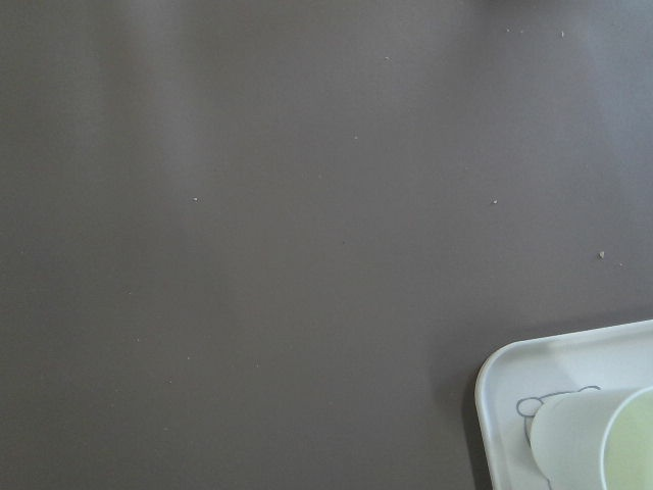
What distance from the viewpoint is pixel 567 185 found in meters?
0.34

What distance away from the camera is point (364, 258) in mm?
311

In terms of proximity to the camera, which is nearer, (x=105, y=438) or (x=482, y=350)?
(x=105, y=438)

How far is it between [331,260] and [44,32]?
0.821 ft

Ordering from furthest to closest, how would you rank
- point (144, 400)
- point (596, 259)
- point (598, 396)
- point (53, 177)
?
point (596, 259) → point (53, 177) → point (144, 400) → point (598, 396)

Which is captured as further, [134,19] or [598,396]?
[134,19]

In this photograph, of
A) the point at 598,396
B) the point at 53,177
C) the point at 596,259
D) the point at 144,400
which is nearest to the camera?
the point at 598,396

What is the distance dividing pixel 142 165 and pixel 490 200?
0.23 meters

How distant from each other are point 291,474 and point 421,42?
0.31m

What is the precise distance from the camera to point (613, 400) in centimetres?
23.1

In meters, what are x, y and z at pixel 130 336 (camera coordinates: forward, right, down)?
(0.284, -0.118, 0.053)

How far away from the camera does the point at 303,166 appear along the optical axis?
0.32 meters

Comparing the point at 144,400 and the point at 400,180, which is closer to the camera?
the point at 144,400

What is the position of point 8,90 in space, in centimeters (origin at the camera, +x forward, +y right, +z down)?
(31.0, -20.9, -10.4)

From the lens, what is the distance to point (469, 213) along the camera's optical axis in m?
0.33

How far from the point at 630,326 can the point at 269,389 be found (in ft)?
0.78

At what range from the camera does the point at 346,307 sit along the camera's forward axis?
0.30m

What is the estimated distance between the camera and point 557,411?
27.2cm

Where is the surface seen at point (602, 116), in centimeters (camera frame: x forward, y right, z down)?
(35.6, 20.7, -9.9)

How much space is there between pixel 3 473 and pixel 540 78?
435 millimetres

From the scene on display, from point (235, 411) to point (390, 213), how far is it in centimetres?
15.9

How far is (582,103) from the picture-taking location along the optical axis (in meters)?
0.36

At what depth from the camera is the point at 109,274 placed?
291mm
